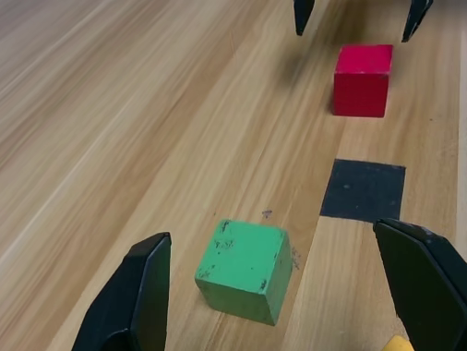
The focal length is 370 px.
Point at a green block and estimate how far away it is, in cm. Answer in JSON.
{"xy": [245, 268], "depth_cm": 19.0}
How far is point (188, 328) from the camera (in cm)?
21.9
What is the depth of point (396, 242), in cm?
10.8
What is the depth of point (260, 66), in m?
0.37
